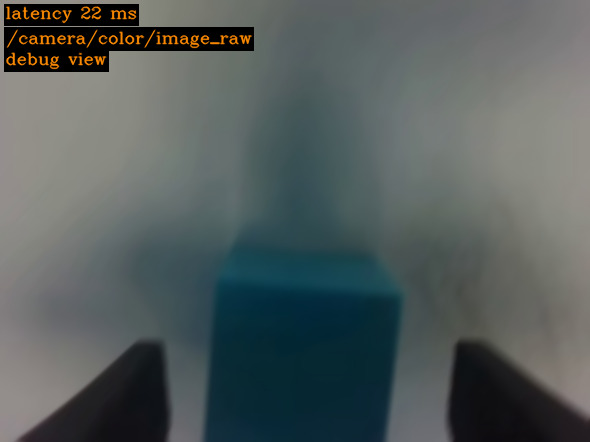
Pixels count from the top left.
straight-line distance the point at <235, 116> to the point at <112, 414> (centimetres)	6.8
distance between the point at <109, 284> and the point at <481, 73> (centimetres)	10.4
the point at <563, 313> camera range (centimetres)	11.4
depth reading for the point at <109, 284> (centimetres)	11.5
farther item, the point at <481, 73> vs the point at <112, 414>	point at <481, 73>
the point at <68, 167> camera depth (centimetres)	11.2
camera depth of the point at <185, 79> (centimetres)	10.9
